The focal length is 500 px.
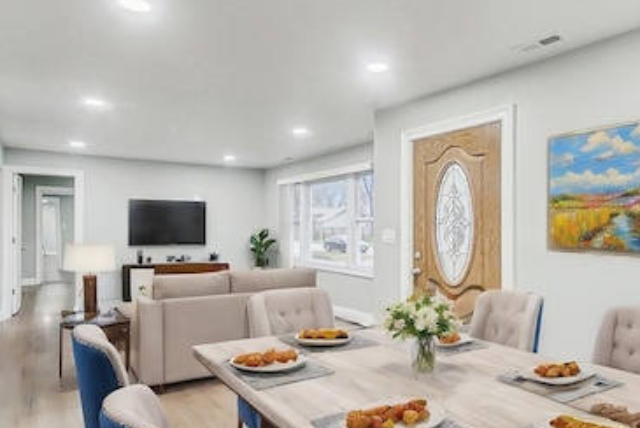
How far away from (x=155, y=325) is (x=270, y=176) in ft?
17.7

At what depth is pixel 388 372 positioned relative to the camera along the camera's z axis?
1.78 m

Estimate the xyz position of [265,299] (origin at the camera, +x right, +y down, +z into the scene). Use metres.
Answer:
(-0.29, 0.47, 2.68)

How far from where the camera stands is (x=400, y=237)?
4364mm

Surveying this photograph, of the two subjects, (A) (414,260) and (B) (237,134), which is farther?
(B) (237,134)

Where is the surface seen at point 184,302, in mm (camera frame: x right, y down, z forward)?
(-1070, 723, 4022)

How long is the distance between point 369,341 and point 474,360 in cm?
53

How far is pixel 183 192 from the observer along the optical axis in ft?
27.9

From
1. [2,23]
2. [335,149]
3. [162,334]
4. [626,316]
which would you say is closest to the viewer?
[626,316]

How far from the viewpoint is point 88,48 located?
3.36m

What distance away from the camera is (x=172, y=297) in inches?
159

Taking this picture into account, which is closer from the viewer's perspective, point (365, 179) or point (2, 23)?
point (2, 23)

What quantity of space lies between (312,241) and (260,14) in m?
5.47

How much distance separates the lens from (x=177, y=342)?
3.99 m

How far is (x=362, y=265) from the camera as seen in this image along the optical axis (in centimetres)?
681

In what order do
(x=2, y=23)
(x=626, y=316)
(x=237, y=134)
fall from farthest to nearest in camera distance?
(x=237, y=134)
(x=2, y=23)
(x=626, y=316)

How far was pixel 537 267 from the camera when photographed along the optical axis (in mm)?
3257

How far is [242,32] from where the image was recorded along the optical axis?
3.05 meters

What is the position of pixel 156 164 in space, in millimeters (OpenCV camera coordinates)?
(-2582, -758, 8299)

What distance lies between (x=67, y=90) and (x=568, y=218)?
3.95 meters

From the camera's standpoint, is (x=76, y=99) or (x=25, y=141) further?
(x=25, y=141)

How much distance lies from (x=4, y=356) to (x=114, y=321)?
1.69 metres

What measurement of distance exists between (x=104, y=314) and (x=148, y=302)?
778 mm
